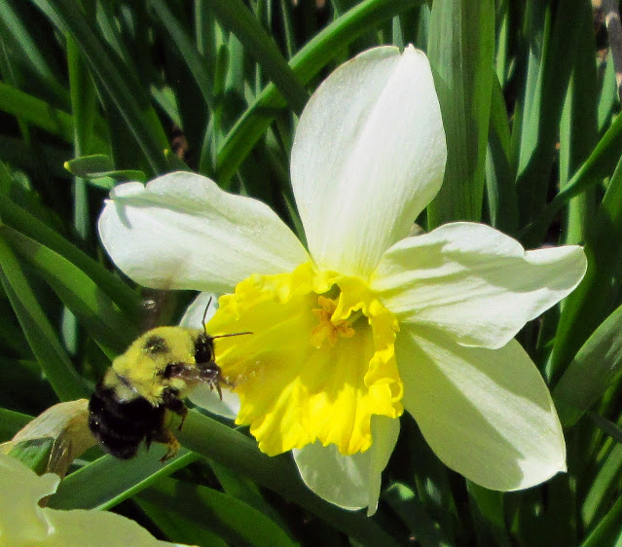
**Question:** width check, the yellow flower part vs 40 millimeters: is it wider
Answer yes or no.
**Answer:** No

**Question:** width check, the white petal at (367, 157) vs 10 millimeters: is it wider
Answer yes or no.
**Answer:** Yes

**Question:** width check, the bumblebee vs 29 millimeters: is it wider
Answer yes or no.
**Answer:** No

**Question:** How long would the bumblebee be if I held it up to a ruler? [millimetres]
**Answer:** 21

